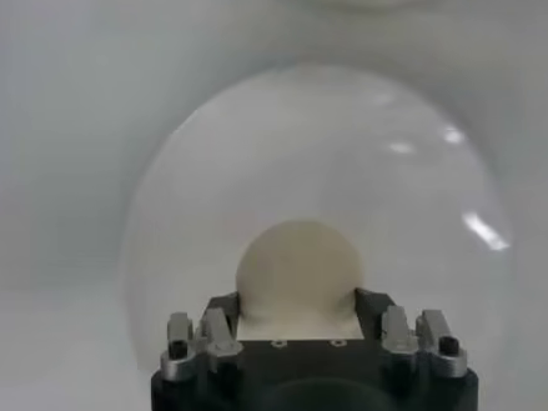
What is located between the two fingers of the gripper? A rounded, cream-coloured object
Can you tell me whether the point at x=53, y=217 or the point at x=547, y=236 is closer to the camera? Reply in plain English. The point at x=53, y=217 is nearer.
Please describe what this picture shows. A black and grey robotic gripper is positioned around a rounded, cream-coloured object within a large, pale, shiny circular item on a light surface.
